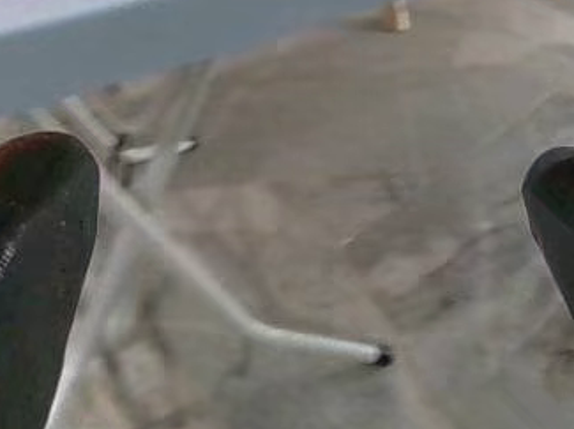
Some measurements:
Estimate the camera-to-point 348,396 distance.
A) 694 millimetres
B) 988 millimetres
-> B
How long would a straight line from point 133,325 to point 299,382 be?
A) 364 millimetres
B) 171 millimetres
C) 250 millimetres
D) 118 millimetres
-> C
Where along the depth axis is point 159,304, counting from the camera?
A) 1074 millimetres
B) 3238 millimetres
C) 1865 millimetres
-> A
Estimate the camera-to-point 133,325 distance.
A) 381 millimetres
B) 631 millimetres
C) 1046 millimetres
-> C
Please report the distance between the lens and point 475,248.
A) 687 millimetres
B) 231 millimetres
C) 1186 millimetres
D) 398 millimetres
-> C
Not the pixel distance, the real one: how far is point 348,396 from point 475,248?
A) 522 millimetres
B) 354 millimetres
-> B
